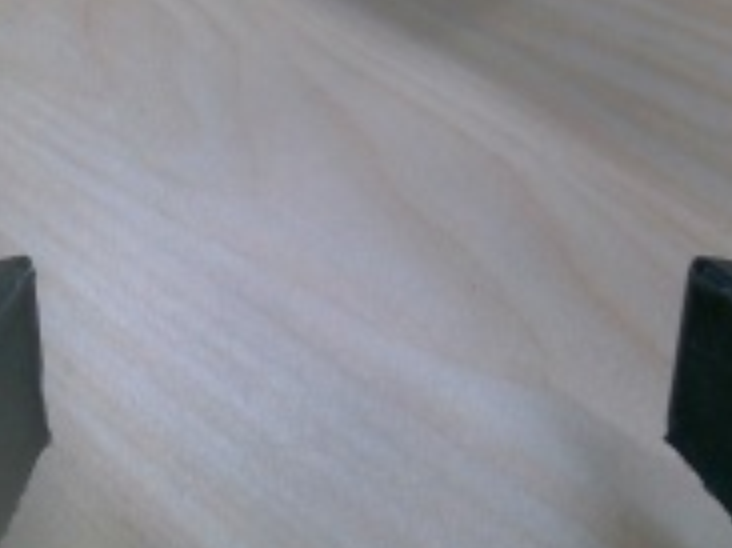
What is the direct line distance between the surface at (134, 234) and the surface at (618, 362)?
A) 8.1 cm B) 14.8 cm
A) 8.1 cm
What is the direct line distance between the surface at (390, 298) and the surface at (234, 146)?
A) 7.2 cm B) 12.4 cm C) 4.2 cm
C) 4.2 cm
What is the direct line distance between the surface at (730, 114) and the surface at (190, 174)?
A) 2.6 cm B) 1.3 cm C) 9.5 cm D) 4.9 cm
C) 9.5 cm
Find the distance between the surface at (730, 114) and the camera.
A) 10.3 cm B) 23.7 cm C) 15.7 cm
C) 15.7 cm
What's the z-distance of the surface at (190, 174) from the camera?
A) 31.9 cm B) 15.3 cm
B) 15.3 cm
